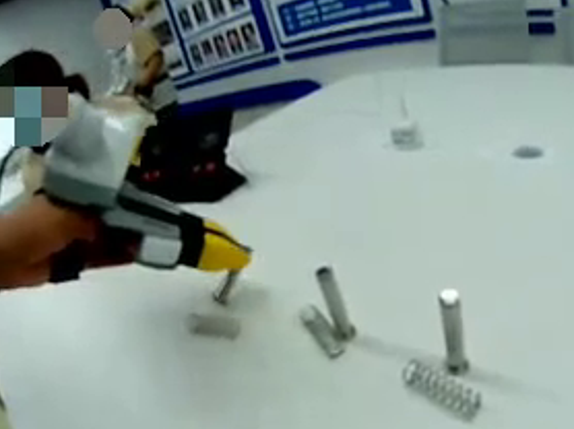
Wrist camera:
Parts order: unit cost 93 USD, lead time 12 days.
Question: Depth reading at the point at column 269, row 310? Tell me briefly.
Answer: I'd estimate 0.362 metres.

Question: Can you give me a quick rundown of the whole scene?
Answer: A gripper tool with a yellow tip reaches in from the left over a white table, with a small metal part at its tip. Several small metal parts are on the table, some upright and some lying down, including a coil spring. Behind it there are people, a dark device with red lights, and blue and white wall boards.

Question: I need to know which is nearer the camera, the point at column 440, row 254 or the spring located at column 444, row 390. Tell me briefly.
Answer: It looks like the spring located at column 444, row 390 is nearer.

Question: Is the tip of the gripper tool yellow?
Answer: Yes, the tip is yellow.

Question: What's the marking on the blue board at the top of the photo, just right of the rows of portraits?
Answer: White lines of text

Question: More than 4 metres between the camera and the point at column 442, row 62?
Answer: No

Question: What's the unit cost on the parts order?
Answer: 93 USD

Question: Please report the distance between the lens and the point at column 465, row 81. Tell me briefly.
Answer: Roughly 0.881 metres.

